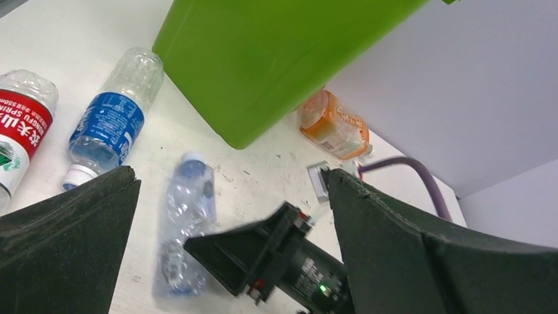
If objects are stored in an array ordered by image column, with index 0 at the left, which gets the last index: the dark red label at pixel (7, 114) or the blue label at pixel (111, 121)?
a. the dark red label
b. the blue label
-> b.
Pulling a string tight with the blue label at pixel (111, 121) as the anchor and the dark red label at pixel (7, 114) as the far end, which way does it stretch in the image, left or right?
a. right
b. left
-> b.
